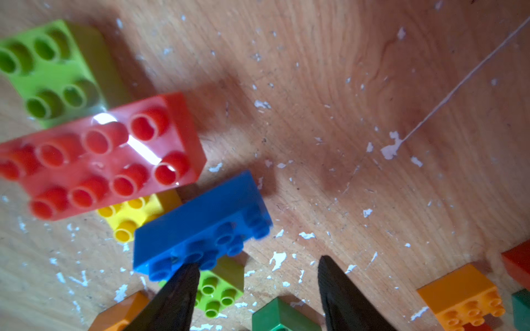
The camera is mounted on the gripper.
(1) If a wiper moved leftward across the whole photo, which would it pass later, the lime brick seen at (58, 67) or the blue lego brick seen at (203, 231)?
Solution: the lime brick
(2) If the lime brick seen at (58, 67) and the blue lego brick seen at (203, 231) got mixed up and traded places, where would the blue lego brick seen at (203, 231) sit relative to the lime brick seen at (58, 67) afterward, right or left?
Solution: left
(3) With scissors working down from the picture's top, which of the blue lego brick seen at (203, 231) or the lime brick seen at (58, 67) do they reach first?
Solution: the lime brick
